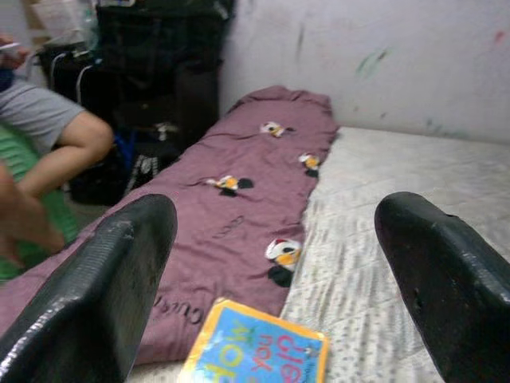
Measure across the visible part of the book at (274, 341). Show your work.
Physical size ≈ 19.6 cm
Edges: (195, 341), (328, 341)
Size in pixels = 328 − 195 = 133 px
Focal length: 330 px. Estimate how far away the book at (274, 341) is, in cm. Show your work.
Distance from the camera = focal length × physical size / size in pixels = 330 × 19.6 / 133 = 48.6 cm
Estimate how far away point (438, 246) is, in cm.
6.9
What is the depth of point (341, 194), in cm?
91.1
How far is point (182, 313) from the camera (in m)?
0.50
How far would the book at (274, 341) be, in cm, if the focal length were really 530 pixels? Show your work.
Distance from the camera = focal length × physical size / size in pixels = 530 × 19.6 / 133 = 78.1 cm
